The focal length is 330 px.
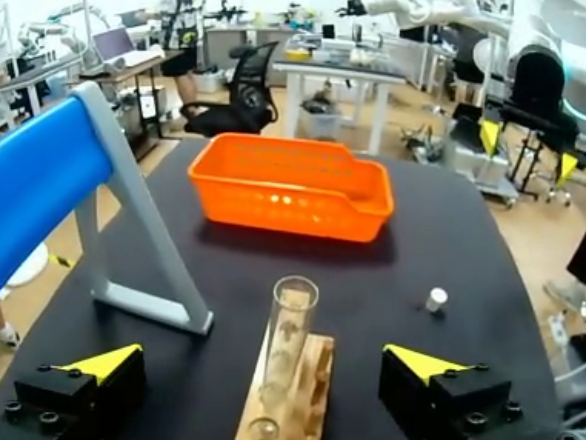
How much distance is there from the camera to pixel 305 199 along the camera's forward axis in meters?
0.44

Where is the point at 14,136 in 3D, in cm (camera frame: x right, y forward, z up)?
(-16.4, 13.8, 5.3)

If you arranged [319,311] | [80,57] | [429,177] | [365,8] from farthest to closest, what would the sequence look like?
[80,57] > [365,8] > [429,177] > [319,311]

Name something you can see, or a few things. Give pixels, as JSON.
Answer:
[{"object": "tube", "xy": [288, 336]}]

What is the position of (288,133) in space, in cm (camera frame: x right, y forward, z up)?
(-2.3, 200.2, 54.4)

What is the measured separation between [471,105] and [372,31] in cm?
239.7

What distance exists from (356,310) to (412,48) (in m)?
5.01

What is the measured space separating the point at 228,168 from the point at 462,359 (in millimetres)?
479

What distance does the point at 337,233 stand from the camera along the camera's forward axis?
0.48m

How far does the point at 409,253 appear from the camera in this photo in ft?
1.55

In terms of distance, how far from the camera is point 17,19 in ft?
8.95

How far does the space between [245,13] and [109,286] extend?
4.59 m

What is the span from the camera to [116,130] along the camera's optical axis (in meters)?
0.21

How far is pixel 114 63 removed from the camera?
1.54 metres

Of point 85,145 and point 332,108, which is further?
point 332,108

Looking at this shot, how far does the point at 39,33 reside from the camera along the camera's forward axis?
1.63 m

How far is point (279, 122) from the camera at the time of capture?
2.93m
